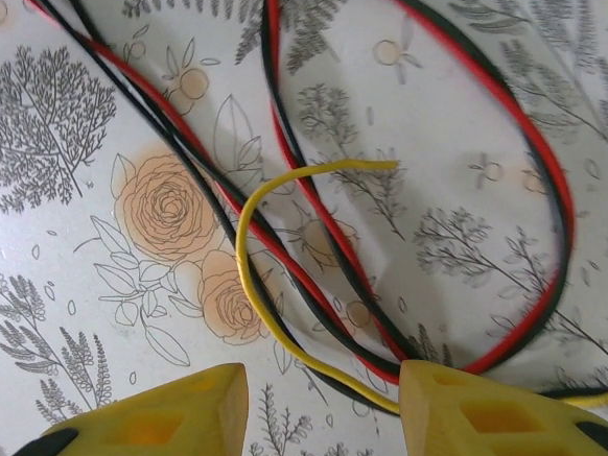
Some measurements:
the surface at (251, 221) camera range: 14 centimeters
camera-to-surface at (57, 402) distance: 15 centimeters
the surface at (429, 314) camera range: 13 centimeters
